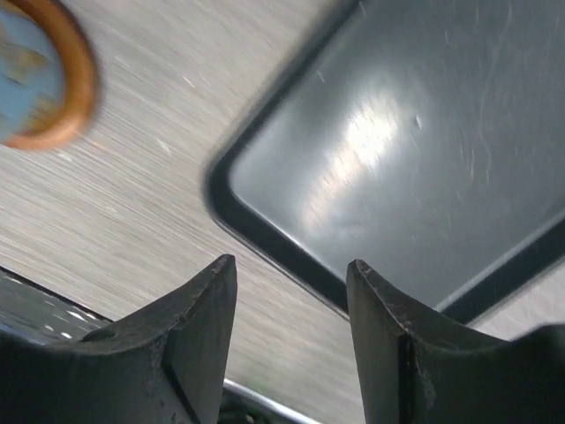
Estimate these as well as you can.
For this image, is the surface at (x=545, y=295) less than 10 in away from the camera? No.
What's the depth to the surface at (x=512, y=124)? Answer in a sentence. The surface at (x=512, y=124) lies at roughly 9.9 in from the camera.
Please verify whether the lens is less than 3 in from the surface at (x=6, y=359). Yes.
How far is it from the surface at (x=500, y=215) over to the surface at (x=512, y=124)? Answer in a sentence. The vector from the surface at (x=500, y=215) to the surface at (x=512, y=124) has a length of 2.7 in.
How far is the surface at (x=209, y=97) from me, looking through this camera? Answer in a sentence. Measured from the camera, the surface at (x=209, y=97) is 10.3 in away.
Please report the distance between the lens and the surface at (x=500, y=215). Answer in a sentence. The surface at (x=500, y=215) has a depth from the camera of 11.0 in.
